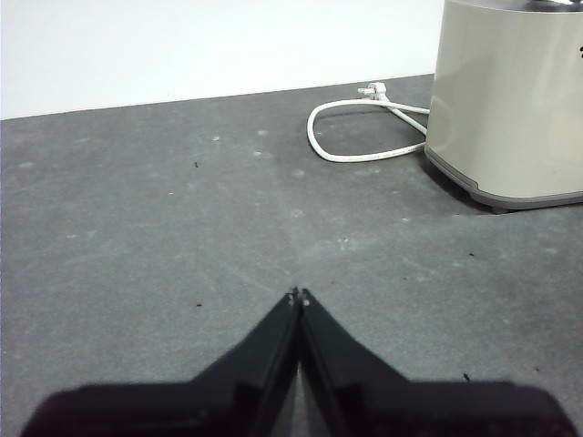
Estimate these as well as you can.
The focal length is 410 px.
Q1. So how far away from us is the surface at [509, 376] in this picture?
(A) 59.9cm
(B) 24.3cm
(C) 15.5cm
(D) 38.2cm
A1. B

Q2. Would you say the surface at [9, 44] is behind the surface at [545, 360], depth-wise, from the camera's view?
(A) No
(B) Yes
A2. B

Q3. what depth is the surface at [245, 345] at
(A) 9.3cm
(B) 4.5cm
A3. A

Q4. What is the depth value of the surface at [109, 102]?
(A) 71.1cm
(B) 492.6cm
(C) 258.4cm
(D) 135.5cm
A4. A

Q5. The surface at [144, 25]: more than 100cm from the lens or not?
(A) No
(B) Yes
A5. A

